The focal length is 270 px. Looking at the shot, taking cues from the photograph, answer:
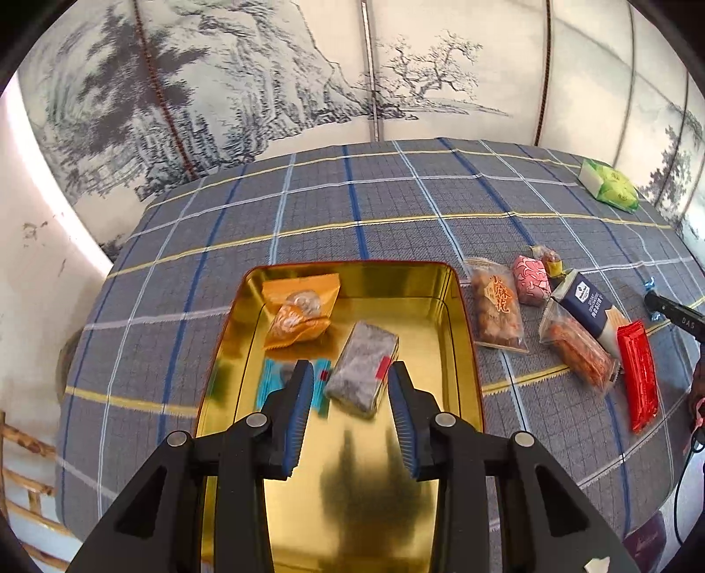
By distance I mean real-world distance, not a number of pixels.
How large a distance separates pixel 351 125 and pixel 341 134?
0.119 ft

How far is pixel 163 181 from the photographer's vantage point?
1.842ft

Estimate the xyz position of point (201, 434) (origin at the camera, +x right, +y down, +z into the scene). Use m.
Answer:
(-0.098, 0.088, 0.143)

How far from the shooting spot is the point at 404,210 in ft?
1.094

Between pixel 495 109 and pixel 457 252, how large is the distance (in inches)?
22.84

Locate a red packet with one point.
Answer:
(639,375)

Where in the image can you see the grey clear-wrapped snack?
(364, 368)

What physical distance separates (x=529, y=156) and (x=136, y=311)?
2.554 ft

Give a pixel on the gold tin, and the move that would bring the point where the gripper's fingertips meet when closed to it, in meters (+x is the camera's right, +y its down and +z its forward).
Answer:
[458,309], offset (0.081, -0.028, 0.061)

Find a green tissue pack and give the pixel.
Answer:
(610, 190)

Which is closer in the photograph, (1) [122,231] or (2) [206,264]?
(2) [206,264]

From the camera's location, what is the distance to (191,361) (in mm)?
230

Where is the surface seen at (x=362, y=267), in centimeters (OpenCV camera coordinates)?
(1.0, -2.6, 21.6)

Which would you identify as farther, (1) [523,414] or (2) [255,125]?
(2) [255,125]

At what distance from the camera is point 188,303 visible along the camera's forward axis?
10.90 inches

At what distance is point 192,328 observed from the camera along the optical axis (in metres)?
0.253

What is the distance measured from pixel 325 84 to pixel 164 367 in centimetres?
63.4

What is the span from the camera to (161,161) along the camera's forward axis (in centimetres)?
51.6

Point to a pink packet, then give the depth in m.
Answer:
[531,282], 0.216 m

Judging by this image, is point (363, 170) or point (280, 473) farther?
point (363, 170)

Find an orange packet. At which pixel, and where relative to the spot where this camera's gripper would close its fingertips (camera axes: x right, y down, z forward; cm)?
(300, 311), offset (-3.9, -2.6, 7.9)

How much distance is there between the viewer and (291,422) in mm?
78

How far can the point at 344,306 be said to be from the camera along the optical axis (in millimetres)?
251
